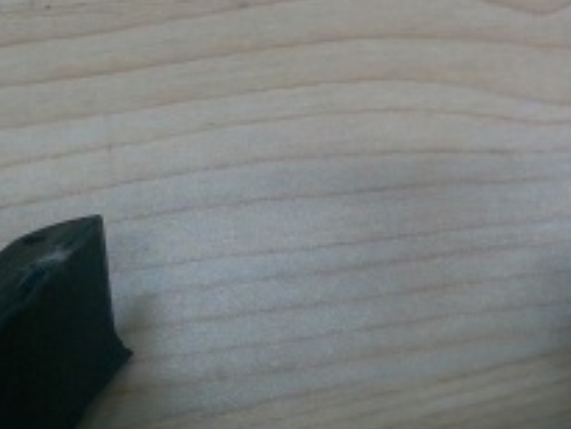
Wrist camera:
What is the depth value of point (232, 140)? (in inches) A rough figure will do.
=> about 5 in
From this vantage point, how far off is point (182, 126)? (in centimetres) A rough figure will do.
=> about 12 cm
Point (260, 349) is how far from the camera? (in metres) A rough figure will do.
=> about 0.10 m
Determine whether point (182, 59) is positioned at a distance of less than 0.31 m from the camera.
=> yes
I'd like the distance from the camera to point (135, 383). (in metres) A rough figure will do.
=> about 0.10 m
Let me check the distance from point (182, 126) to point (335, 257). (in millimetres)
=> about 41 mm
